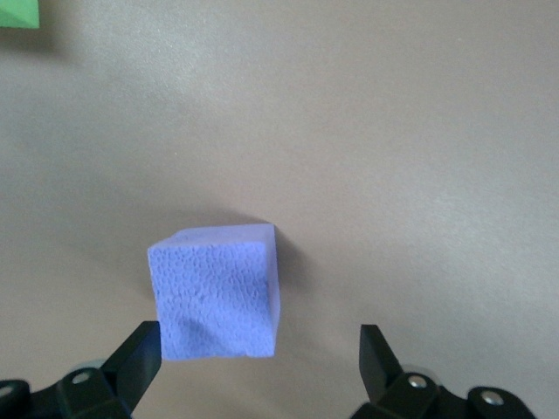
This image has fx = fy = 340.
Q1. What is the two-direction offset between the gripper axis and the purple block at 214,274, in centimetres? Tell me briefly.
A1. Just 2.1 cm left and 3.4 cm up.

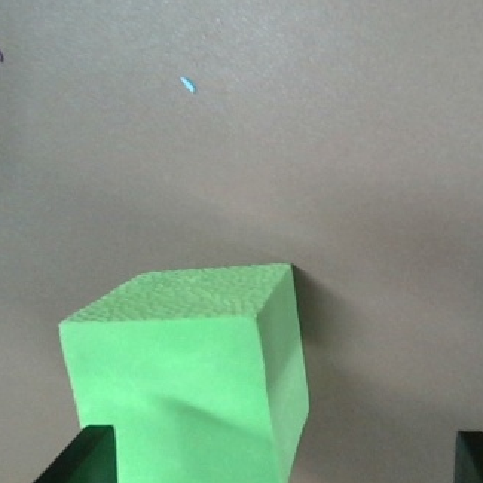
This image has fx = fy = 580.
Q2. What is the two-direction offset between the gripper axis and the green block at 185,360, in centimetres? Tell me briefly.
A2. Just 2.9 cm left and 2.8 cm up.

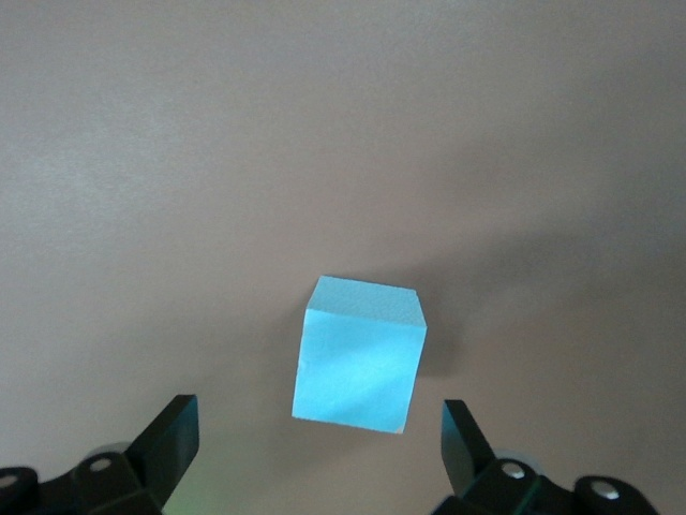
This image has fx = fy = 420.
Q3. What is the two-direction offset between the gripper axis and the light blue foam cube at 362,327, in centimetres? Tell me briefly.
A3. Just 1.8 cm right and 2.8 cm up.

